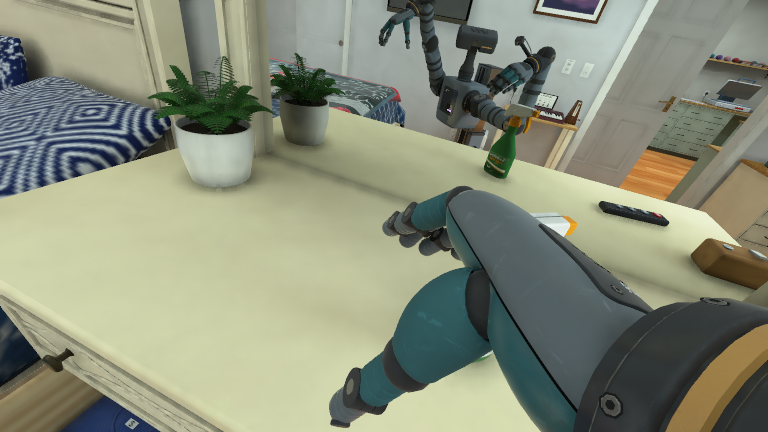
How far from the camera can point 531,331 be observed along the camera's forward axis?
73 millimetres

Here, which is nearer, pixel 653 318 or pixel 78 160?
pixel 653 318

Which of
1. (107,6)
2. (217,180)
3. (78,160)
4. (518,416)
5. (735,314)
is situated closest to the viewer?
(735,314)

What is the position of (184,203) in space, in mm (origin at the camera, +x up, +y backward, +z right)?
(25, -593, -400)

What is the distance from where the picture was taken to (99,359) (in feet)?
1.41

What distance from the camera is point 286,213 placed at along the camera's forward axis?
24.49 inches

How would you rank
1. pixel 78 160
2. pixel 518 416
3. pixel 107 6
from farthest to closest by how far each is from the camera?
pixel 107 6
pixel 78 160
pixel 518 416

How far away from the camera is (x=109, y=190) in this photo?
587mm

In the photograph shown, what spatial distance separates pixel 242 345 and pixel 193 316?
0.08 meters

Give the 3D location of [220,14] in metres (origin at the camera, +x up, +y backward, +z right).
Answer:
(0.442, -0.649, -0.359)

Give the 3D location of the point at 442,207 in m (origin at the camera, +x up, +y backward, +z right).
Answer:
(0.004, -0.147, 0.029)

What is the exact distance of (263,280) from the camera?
463 mm

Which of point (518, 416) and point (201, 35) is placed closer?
point (518, 416)

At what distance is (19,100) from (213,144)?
65.2 cm

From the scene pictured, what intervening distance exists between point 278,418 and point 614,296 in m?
0.35

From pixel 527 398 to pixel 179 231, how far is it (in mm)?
601

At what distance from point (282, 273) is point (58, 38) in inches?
44.97

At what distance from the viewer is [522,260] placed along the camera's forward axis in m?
0.09

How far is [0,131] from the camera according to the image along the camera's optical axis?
2.266 feet

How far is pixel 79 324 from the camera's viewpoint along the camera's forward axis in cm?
35.9

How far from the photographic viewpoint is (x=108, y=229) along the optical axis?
0.50 meters

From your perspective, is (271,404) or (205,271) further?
(205,271)

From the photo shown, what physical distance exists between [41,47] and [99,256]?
3.441 feet
